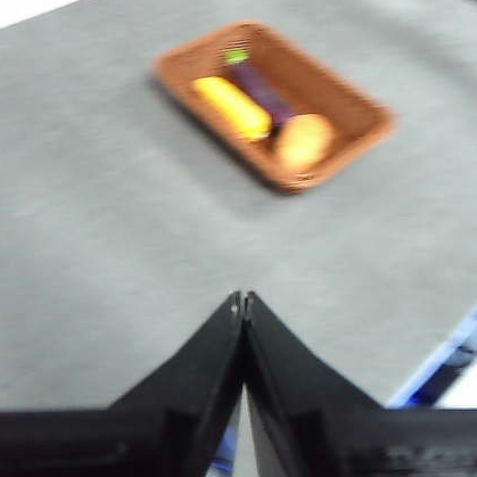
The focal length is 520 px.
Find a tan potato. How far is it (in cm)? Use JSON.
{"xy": [306, 136], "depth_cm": 64.0}
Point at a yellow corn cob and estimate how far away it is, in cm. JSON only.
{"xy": [246, 115], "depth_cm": 63.7}
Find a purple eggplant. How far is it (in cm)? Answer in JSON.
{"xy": [246, 75], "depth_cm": 71.1}
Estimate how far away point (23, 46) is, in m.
0.79
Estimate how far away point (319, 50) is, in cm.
82.2
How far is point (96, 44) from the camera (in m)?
0.80
